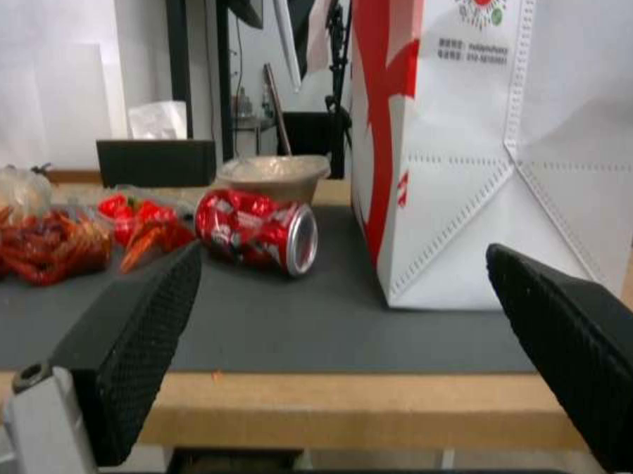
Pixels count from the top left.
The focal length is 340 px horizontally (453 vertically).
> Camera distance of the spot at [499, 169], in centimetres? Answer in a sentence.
The depth is 26.2 centimeters.
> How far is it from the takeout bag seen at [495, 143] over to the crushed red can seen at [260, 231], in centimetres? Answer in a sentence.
I'd say 21.4 centimeters.
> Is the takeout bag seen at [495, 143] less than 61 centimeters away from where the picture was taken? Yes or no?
yes
